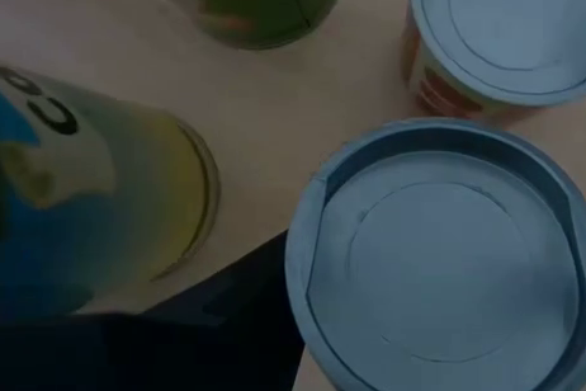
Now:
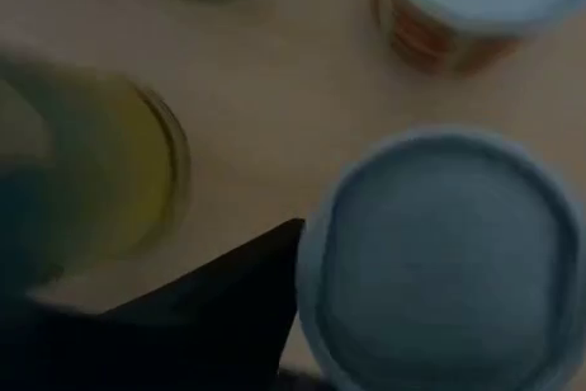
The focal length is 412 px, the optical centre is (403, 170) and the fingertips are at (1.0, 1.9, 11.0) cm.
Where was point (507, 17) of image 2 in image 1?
[531, 90]
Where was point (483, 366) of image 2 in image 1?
out of view
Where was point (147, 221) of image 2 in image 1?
[176, 249]
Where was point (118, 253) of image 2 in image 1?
[145, 278]
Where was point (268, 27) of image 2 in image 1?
[304, 77]
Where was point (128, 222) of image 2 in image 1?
[161, 250]
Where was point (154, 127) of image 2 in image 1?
[193, 162]
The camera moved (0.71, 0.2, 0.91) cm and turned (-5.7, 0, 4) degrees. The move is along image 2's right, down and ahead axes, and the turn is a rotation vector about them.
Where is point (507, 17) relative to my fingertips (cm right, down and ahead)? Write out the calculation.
Same point in image 1: (531, 90)
Lens distortion: small
Corrected for the turn = (531, 90) rotated by (5.7, 0, -4) degrees = (527, 37)
Shift in x = 527 − 507 = 20 px
Pixels from centre = 527 − 403 = 124 px
Depth = (focal length × move right − pixels from centre × move ahead) / shift = (412 × 0.71 − 124 × 0.91) / 20 = (292.52 − 112.84) / 20 = 179.68 / 20 = 9.0 cm
Right of the camera = (x − centre x) × depth / focal length = (507 − 403) × 9.0 / 412 = 2.3 cm
Down from the camera = (y − centre y) × depth / focal length = (17 − 170) × 9.0 / 412 = -3.3 cm
Offset = (right, down, depth) − fingertips = (2.3, -3.3, 9.0) − (1.0, 1.9, 11.0) = (1.3, -5.2, -2.0) cm
Between the fingers? no
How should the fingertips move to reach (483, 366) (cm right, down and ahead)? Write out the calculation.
Same point in image 1: out of view, so can't triangulate
Depth by eye ≈ 9.4 cm
Right of the camera = (x − centre x) × depth / focal length = (483 − 403) × 9.4 / 412 = 1.8 cm
Down from the camera = (y − centre y) × depth / focal length = (366 − 170) × 9.4 / 412 = 4.5 cm
Offset = (right, down, depth) − fingertips = (1.8, 4.5, 9.4) − (1.0, 1.9, 11.0) = (0.8, 2.6, -1.6) cm
Between the fingers? no
